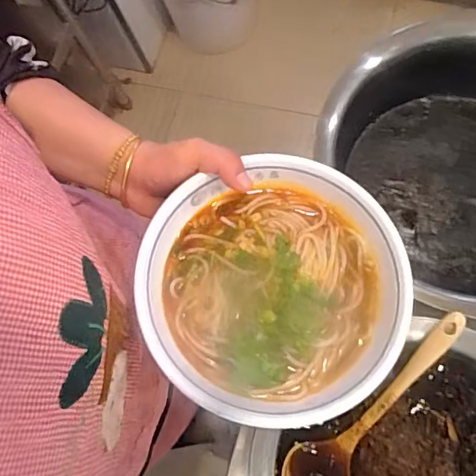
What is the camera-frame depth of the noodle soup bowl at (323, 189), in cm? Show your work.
Edge pixels: (133, 294), (414, 294)
Real size parallel to the image plane ≈ 21.0 cm
Size in the image = 414 - 133 = 281 px
Focal length ≈ 510 px
Distance from the camera = focal length × real size / size in the image = 510 × 21.0 / 281 = 38.1 cm
